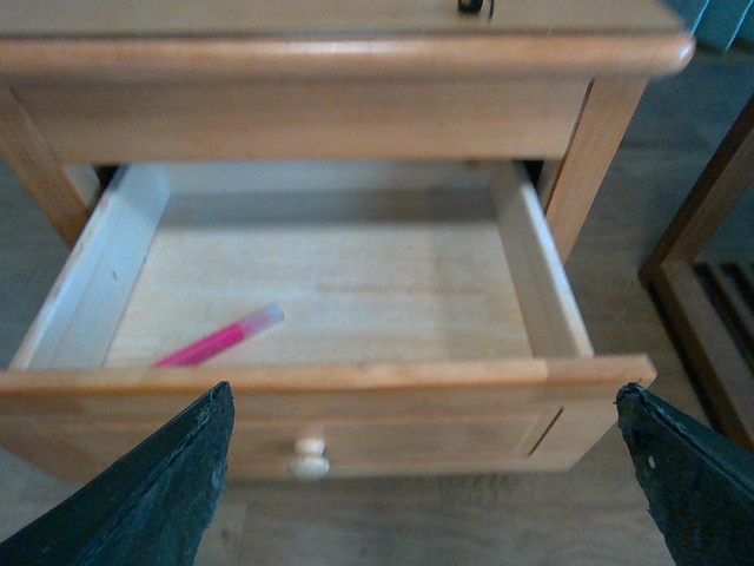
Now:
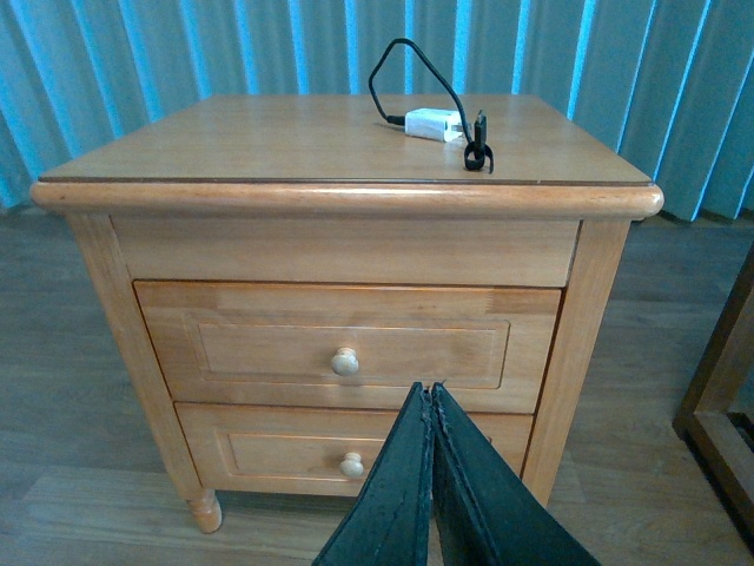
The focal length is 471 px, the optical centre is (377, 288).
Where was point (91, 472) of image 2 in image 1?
hidden
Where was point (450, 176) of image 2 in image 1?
[439, 24]
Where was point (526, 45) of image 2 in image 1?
out of view
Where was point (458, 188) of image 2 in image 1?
[452, 41]
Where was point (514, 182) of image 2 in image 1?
[519, 32]
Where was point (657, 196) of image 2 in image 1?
[686, 49]
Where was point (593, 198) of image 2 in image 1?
[611, 52]
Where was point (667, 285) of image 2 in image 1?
[647, 130]
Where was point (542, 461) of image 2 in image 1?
hidden
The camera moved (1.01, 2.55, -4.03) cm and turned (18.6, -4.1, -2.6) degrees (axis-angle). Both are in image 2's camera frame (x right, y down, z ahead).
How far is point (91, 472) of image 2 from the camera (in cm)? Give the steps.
In image 1: hidden, so can't triangulate
Depth by eye ~ 74.4 cm
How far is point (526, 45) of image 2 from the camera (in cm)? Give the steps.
In image 1: out of view, so can't triangulate
Depth by eye ~ 126.4 cm
